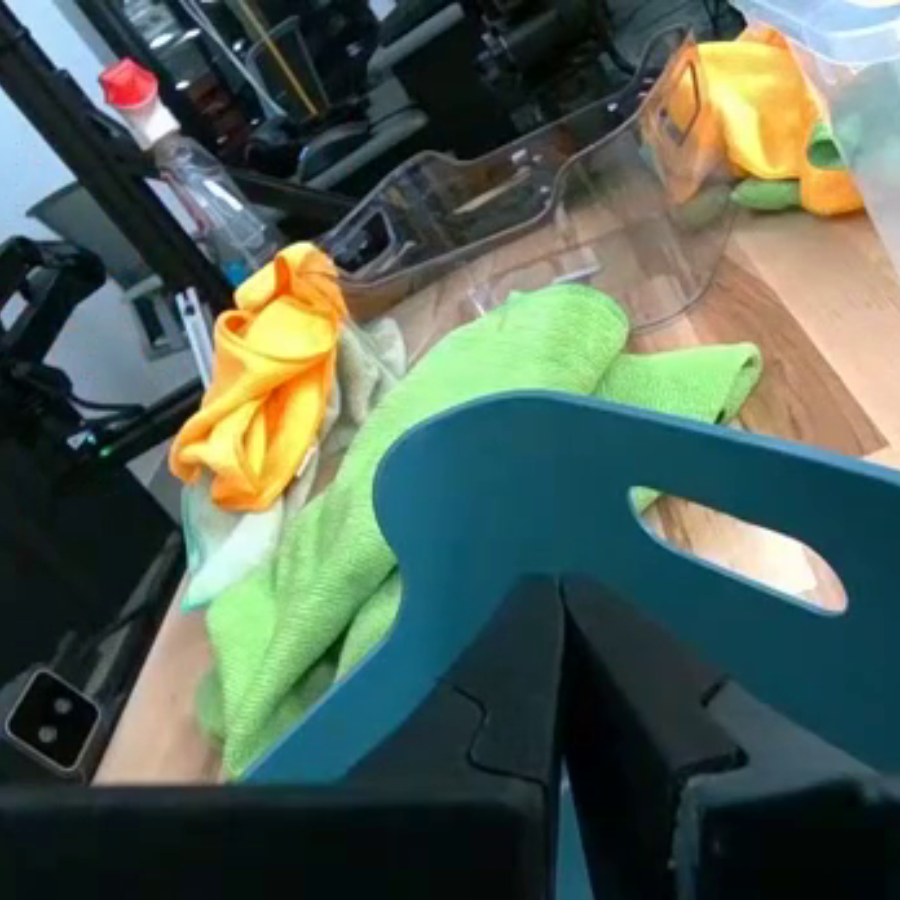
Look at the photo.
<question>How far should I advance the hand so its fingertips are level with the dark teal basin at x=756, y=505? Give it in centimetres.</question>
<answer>About 4.8 cm</answer>
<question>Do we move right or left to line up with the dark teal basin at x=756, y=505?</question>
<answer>Right</answer>
